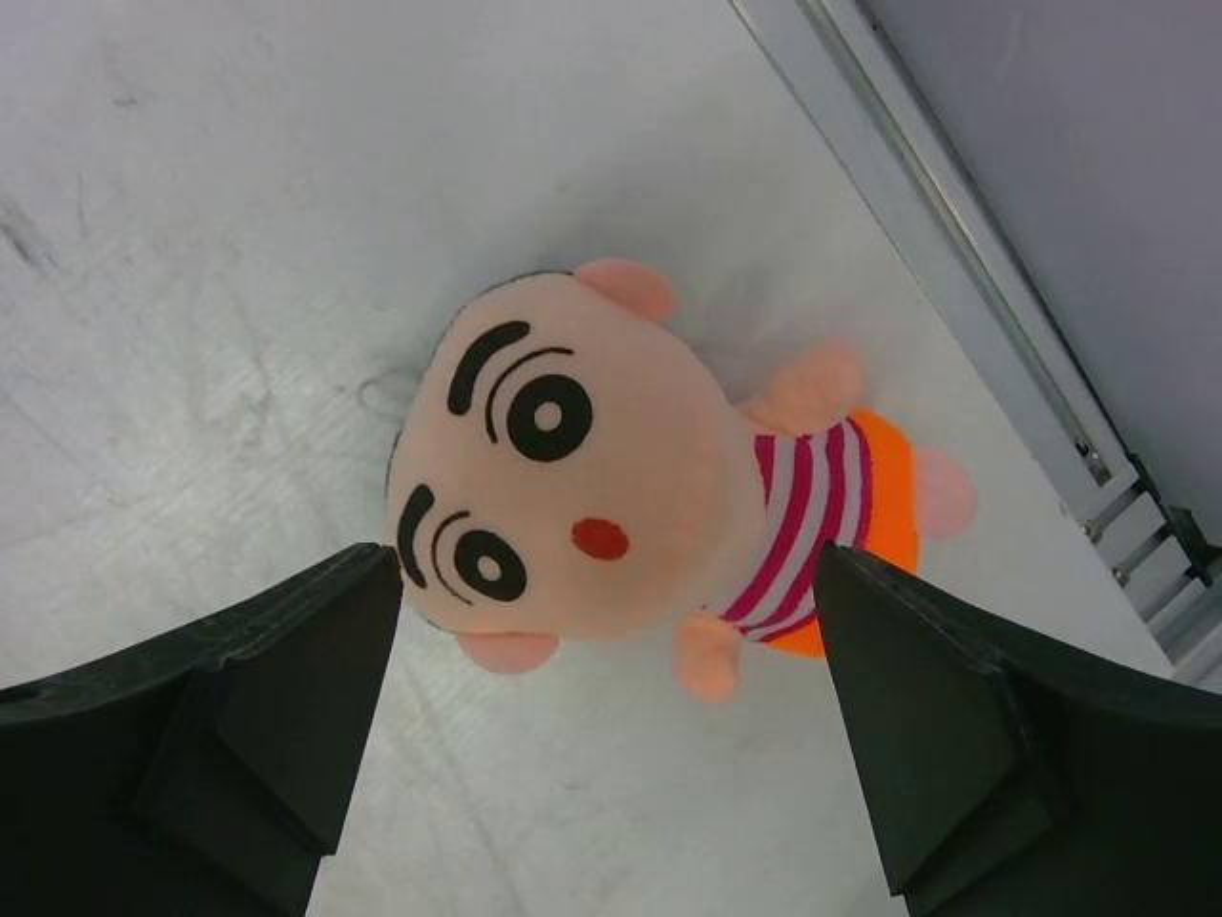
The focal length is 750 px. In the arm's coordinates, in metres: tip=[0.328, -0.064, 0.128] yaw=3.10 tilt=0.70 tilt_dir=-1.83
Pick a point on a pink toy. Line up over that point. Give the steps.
Pink toy: pixel (583, 491)
Going straight down, the gripper lands at: (567, 505)
Gap right in the picture ≈ 0.004 m
Gap up in the picture ≈ 0.003 m
Picture right, in the arm's axes = (cos(yaw), sin(yaw)) = (cos(3.10), sin(3.10)) = (-0.999, 0.042)
Picture up, in the arm's axes = (-sin(yaw), cos(yaw)) = (-0.042, -0.999)
Move = gap right × picture right + gap up × picture up = 0.004 × (-0.999, 0.042) + 0.003 × (-0.042, -0.999) = (-0.004, -0.003) m
New position = tip + move = (0.328, -0.064) + (-0.004, -0.003) = (0.324, -0.067) m
Distance to move = √((-0.004)² + (-0.003)²) = 0.005 m
Lined up already (within 0.02 m)? 0.005 < 0.02, so yes
